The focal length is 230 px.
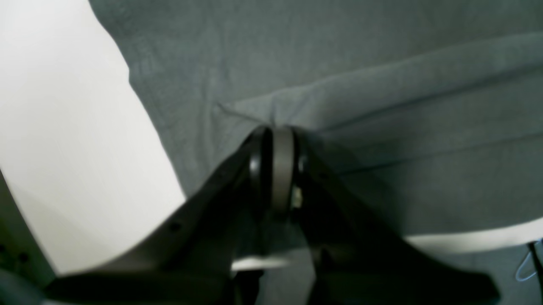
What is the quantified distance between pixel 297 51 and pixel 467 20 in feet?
0.28

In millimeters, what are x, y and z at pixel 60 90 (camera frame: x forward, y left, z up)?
(155, 147, 44)

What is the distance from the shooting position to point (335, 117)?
126 millimetres

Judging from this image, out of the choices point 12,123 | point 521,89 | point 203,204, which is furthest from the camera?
point 12,123

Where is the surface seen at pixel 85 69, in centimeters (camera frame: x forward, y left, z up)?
(14.4, 12.0, 5.4)

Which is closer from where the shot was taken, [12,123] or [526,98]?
[526,98]

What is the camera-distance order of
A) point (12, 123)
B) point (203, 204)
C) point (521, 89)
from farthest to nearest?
point (12, 123), point (521, 89), point (203, 204)

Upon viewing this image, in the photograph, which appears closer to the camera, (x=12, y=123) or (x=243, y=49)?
(x=243, y=49)

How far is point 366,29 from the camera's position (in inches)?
4.70

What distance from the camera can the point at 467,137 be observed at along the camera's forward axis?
119mm

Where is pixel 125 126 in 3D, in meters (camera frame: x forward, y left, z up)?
(0.150, 0.098, 0.019)

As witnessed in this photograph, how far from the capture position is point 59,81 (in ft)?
0.50

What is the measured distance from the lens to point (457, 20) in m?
0.11

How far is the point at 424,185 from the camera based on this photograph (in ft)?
0.42

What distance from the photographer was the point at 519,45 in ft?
0.35

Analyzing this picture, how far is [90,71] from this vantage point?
0.14 metres

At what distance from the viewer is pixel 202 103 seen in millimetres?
134

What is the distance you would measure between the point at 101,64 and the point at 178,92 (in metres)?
0.05

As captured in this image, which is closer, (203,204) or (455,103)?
(203,204)

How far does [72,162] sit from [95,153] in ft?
0.10

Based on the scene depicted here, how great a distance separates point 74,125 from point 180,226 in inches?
6.24

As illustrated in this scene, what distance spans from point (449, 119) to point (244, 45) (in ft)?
0.38

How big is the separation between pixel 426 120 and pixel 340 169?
5.1 centimetres
